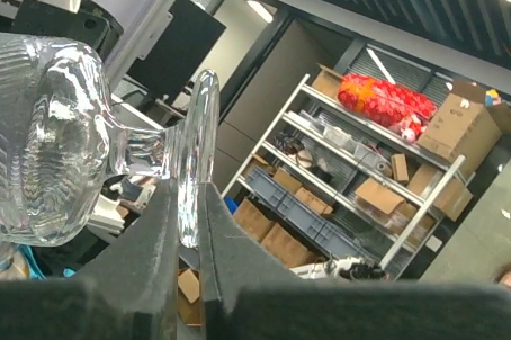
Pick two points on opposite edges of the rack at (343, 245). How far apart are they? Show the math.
Actual size ≈ 113.3 cm
Edge pixels: (311, 243), (380, 126)
Size in pixels = √((380 − 311)² + (243 − 126)²) = 136 px
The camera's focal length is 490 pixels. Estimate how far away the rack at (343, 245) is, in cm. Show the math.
Distance from the camera = focal length × actual size / size in pixels = 490 × 113.3 / 136 = 408.2 cm
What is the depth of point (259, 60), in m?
5.40
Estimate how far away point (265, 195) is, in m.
4.44
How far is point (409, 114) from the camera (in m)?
3.92
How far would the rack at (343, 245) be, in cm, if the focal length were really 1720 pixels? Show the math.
Distance from the camera = focal length × actual size / size in pixels = 1720 × 113.3 / 136 = 1432.9 cm
